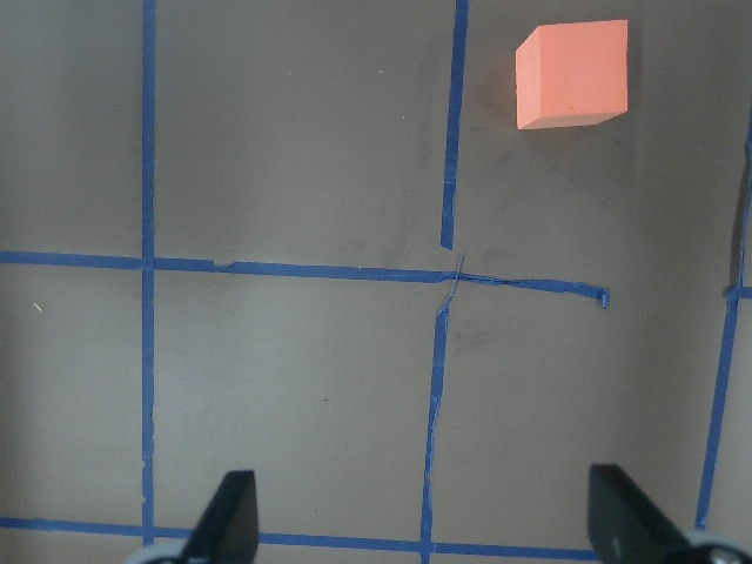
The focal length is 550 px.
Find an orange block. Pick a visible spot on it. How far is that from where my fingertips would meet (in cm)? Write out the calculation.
Where the fingertips would meet: at (419, 480), depth: about 16.0 cm
Orange block: at (570, 64), depth: about 36.8 cm
Ahead = object depth - fingertip depth = 36.8 - 16.0 = 20.8 cm
Right of the fingertips: about 11.8 cm
Down from the fingertips: about -20.7 cm
Straight-line distance = sqrt(ahead^2 + right^2 + down^2) = sqrt(20.8^2 + 11.8^2 + (-20.7)^2) = 31.6 cm
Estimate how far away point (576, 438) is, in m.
0.46
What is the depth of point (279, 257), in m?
0.45
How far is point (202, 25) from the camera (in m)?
0.42
